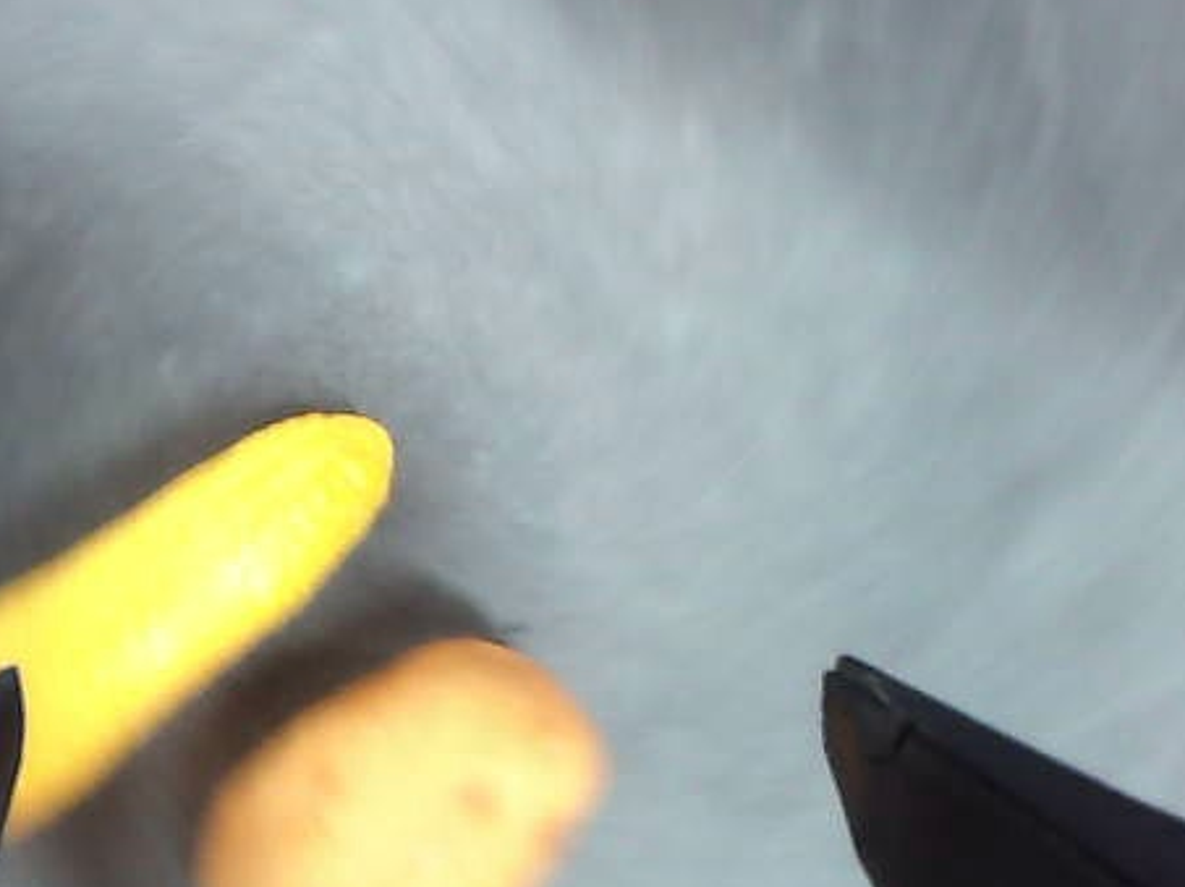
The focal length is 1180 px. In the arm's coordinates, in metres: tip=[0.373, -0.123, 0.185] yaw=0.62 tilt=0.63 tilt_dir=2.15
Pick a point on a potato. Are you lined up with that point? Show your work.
Potato: at (396, 828)
Spot straight below the gripper: (411, 742)
Gap right in the image ~ -0.004 m
Gap up in the image ~ -0.017 m
Image right, in the arm's axes = (cos(yaw), sin(yaw)) = (cos(0.62), sin(0.62)) = (0.814, 0.581)
Image up, in the arm's axes = (-sin(yaw), cos(yaw)) = (-0.581, 0.814)
Move = gap right * image right + gap up * image up = -0.004 * (0.814, 0.581) + (-0.017) * (-0.581, 0.814) = (0.007, -0.016) m
Goal = tip + move = (0.373, -0.123) + (0.007, -0.016) = (0.380, -0.139) m
Distance to move = sqrt(0.007**2 + (-0.016)**2) = 0.017 m
Lined up (within 0.02 m)? 0.017 < 0.02, so yes
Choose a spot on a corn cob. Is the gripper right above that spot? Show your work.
Corn cob: at (160, 592)
Spot straight below the gripper: (411, 742)
Gap right in the image ~ -0.056 m
Gap up in the image ~ 0.033 m
Image right, in the arm's axes = (cos(yaw), sin(yaw)) = (cos(0.62), sin(0.62)) = (0.814, 0.581)
Image up, in the arm's axes = (-sin(yaw), cos(yaw)) = (-0.581, 0.814)
Move = gap right * image right + gap up * image up = -0.056 * (0.814, 0.581) + 0.033 * (-0.581, 0.814) = (-0.065, -0.006) m
Goal = tip + move = (0.373, -0.123) + (-0.065, -0.006) = (0.308, -0.129) m
Distance to move = sqrt((-0.065)**2 + (-0.006)**2) = 0.065 m
Lined up (within 0.02 m)? 0.065 >= 0.02, so no
